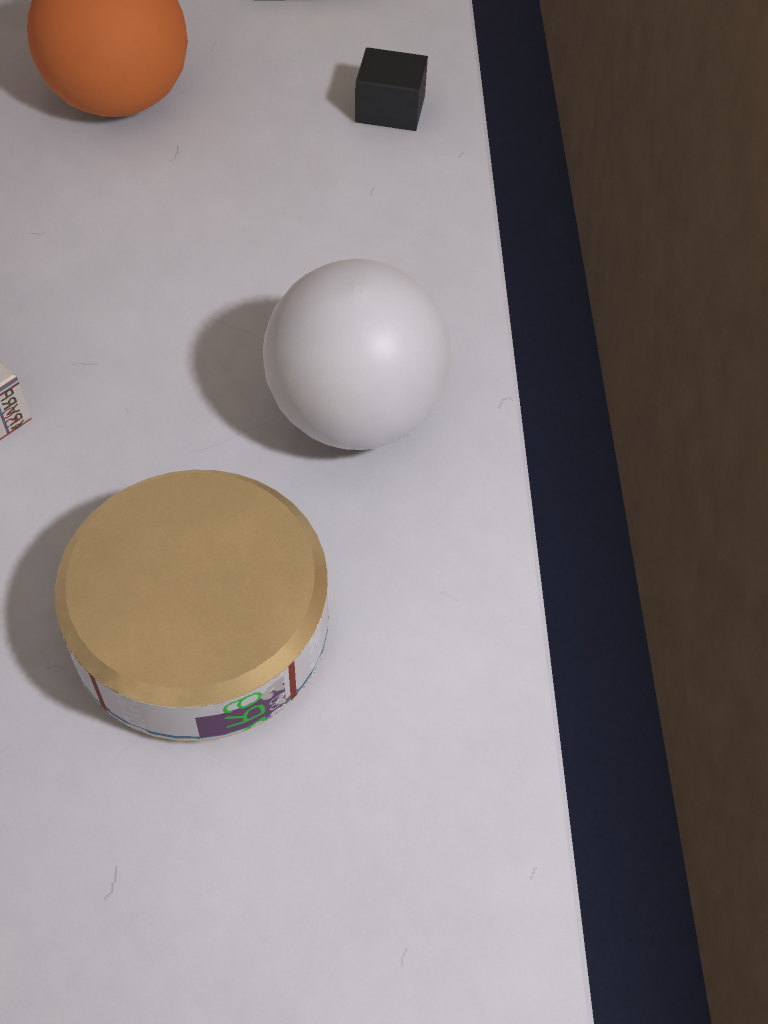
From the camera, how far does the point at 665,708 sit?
1.262 meters

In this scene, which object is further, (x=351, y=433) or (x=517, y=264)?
(x=517, y=264)

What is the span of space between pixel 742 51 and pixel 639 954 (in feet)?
2.680

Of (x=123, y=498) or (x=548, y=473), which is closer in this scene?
(x=123, y=498)

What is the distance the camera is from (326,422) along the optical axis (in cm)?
41.0

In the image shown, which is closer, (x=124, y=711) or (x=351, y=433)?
(x=124, y=711)

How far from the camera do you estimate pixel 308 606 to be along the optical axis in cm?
37.2

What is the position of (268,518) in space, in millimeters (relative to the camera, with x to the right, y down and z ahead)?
(-37, 2, 389)

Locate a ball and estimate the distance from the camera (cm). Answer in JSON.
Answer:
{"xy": [357, 354], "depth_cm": 39.6}

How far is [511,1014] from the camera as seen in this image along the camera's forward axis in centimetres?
34.3

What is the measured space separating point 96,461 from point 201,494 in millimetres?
67

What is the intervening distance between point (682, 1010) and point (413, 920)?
88.3cm

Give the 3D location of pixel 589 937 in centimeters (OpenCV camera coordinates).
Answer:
(19.6, 40.6, 115.8)

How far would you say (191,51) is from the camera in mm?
569

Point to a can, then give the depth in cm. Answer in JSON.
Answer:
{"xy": [194, 604], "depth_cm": 37.1}

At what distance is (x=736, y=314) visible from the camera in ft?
3.374

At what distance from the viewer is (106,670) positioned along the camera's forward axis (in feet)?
1.180

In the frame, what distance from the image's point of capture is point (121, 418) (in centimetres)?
45.2

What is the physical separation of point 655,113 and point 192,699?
3.564 feet
